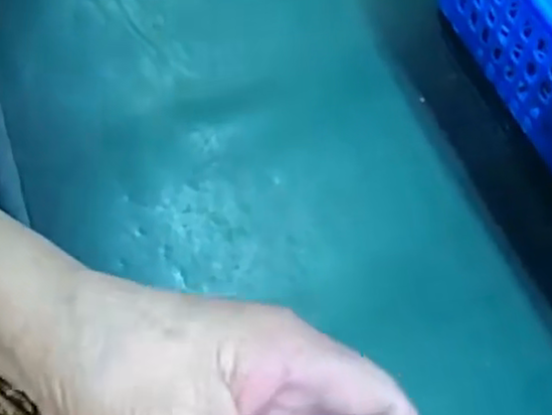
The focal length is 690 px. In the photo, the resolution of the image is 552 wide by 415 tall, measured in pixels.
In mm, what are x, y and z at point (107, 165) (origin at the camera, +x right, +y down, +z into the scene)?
(-81, -20, 327)

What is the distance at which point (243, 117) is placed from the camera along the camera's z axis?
1.136ft

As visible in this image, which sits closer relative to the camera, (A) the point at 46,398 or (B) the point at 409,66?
(A) the point at 46,398

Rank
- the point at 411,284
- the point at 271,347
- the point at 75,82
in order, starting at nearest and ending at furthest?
the point at 271,347, the point at 411,284, the point at 75,82

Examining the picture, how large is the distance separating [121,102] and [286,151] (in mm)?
87

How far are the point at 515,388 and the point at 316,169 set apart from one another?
12.4cm

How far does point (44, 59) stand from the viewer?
13.64 inches

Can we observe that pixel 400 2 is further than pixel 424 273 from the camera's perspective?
Yes

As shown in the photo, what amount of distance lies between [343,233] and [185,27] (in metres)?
0.142

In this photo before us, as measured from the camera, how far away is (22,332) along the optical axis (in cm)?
21.4

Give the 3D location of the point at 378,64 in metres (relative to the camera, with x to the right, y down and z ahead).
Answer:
(0.054, -0.075, 0.361)

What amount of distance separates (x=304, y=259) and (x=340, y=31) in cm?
12.9

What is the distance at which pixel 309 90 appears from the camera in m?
0.354

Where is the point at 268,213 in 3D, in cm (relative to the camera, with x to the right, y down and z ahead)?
(-0.4, 0.2, 32.6)

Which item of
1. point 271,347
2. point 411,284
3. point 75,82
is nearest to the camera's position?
point 271,347

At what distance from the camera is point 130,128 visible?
337mm

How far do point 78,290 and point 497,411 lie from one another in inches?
7.13

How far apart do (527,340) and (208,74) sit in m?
0.194

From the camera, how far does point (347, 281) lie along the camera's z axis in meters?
0.312

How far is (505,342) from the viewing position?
31.2cm

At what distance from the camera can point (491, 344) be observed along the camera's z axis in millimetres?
310

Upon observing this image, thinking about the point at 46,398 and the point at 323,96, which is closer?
the point at 46,398

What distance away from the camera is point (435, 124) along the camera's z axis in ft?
1.157
